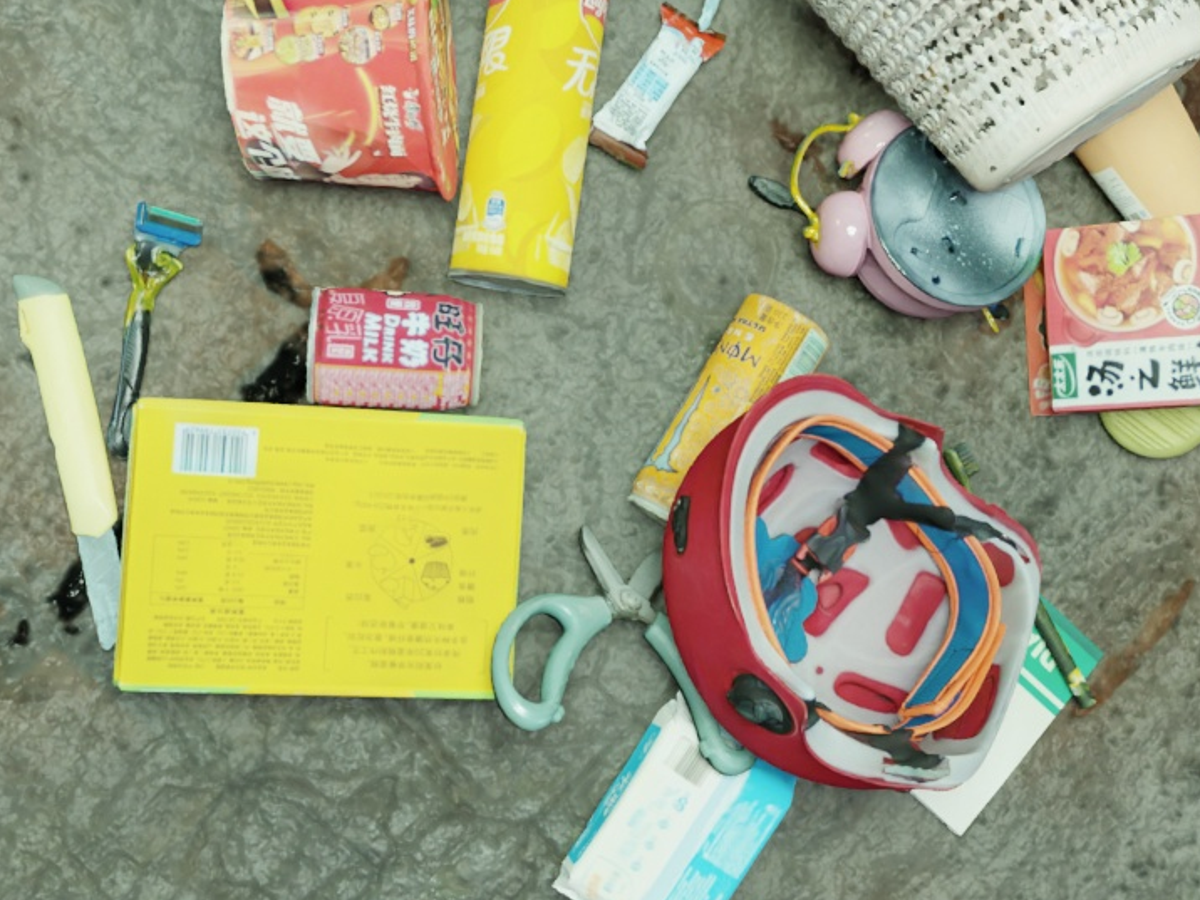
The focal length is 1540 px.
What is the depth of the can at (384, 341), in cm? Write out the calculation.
Opposite edges: (308, 349), (481, 349)
Real size parallel to the image plane ≈ 9.8 cm
Size in pixels = 481 - 308 = 173 px
Distance = focal length × real size / size in pixels = 1540 × 9.8 / 173 = 87.2 cm
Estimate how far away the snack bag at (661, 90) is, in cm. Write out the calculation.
Opposite edges: (694, 20), (612, 156)
Real size parallel to the image plane ≈ 9.5 cm
Size in pixels = √((694 - 612)² + (156 - 20)²) = 159 px
Distance = focal length × real size / size in pixels = 1540 × 9.5 / 159 = 92.0 cm
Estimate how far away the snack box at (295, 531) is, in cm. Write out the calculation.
Opposite edges: (122, 550), (521, 550)
Real size parallel to the image plane ≈ 22.2 cm
Size in pixels = 521 - 122 = 399 px
Distance = focal length × real size / size in pixels = 1540 × 22.2 / 399 = 85.7 cm
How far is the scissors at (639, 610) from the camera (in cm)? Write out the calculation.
Opposite edges: (495, 699), (755, 760)
Real size parallel to the image plane ≈ 14.9 cm
Size in pixels = √((755 - 495)² + (760 - 699)²) = 267 px
Distance = focal length × real size / size in pixels = 1540 × 14.9 / 267 = 85.9 cm
